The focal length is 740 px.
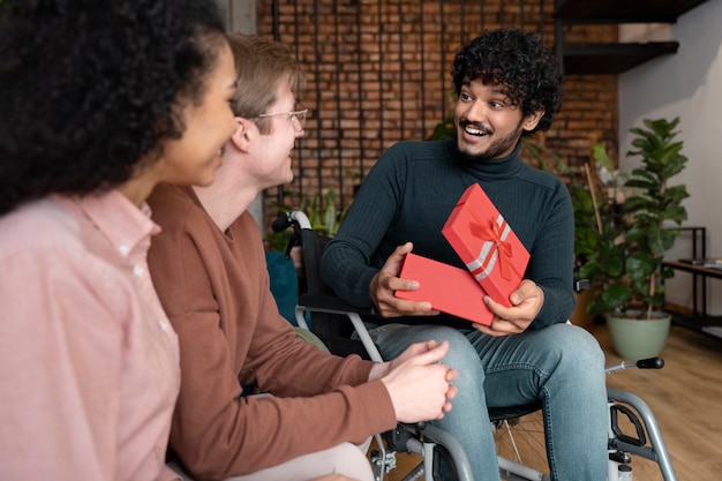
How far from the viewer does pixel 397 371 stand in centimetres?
99

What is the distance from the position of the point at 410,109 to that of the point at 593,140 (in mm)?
1560

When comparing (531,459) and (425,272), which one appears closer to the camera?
(425,272)

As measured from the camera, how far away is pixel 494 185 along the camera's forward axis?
1.74m

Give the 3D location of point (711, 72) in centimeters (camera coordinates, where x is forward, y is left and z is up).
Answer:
(428, -203, 98)

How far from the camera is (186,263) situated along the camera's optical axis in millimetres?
859

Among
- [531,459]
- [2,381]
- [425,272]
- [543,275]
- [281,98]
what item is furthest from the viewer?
[531,459]

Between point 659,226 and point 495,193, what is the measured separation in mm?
2379

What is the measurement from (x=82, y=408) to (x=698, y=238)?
15.1 feet

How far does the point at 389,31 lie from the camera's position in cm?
612

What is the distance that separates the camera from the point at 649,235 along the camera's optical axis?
3.59 metres

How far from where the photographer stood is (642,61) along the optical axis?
17.2 ft

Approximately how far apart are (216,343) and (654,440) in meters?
0.98

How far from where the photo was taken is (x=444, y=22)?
242 inches

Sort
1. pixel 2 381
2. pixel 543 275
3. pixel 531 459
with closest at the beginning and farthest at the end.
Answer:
pixel 2 381, pixel 543 275, pixel 531 459

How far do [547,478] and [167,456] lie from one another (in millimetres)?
918

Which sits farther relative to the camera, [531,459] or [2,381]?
[531,459]

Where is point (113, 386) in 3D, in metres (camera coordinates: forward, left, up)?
(0.63, 0.21, -0.12)

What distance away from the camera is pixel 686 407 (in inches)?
115

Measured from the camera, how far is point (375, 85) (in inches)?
244

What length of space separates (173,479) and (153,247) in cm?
26

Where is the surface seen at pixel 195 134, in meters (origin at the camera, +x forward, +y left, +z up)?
(0.71, 0.16, 0.10)

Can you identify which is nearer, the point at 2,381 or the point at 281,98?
the point at 2,381
